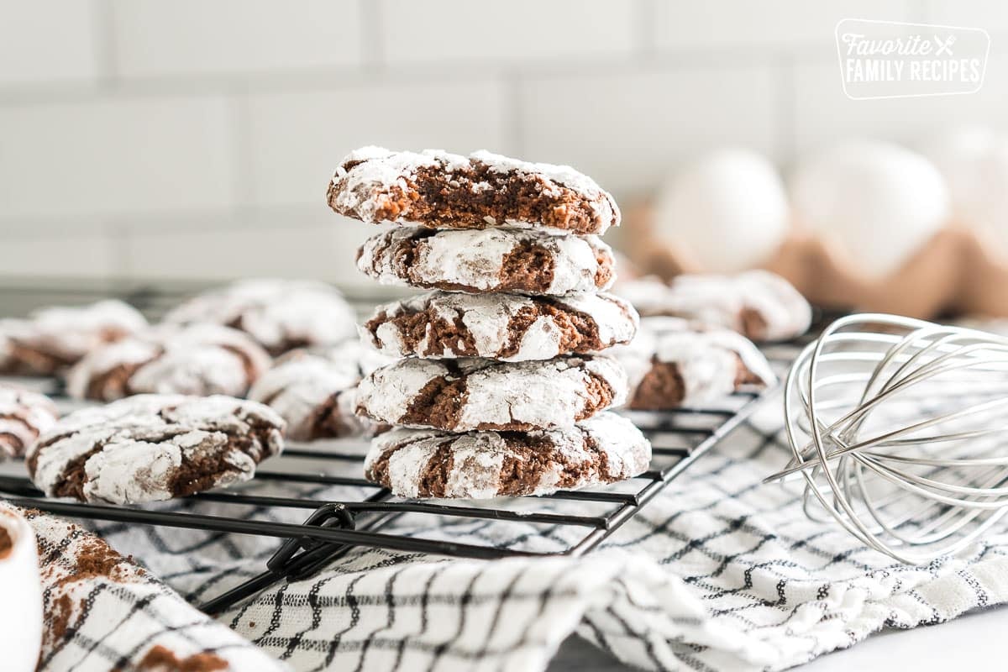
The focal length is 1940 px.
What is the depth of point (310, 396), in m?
0.48
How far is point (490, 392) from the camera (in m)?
0.40
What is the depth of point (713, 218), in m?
0.69
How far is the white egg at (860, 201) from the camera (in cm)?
65.3
